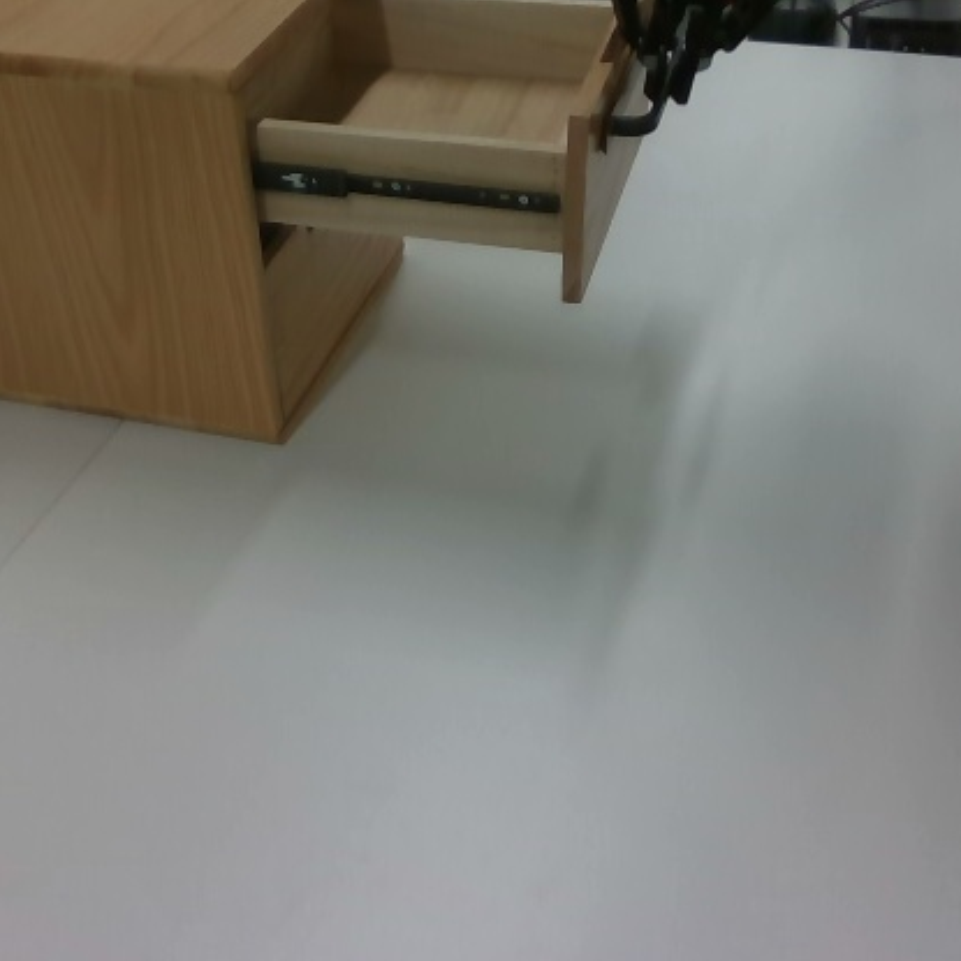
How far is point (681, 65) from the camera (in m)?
1.08
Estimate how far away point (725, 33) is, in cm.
106.8
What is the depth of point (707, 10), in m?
1.04
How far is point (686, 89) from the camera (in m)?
1.08
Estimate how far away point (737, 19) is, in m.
1.06
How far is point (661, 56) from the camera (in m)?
1.06
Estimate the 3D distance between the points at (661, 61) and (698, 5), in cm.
4.8
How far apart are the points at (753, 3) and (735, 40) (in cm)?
2.9
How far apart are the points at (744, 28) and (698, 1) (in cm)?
4.5
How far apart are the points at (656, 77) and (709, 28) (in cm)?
5.2
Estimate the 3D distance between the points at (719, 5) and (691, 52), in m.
0.04
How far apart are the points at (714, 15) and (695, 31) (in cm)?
3.3
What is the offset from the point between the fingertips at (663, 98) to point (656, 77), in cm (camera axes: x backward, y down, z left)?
2.1, -1.1, 1.0
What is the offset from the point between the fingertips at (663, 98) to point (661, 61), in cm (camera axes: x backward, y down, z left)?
2.9, -2.2, 0.8
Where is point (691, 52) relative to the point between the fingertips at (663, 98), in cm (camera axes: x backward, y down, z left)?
2.4, -3.0, -1.6
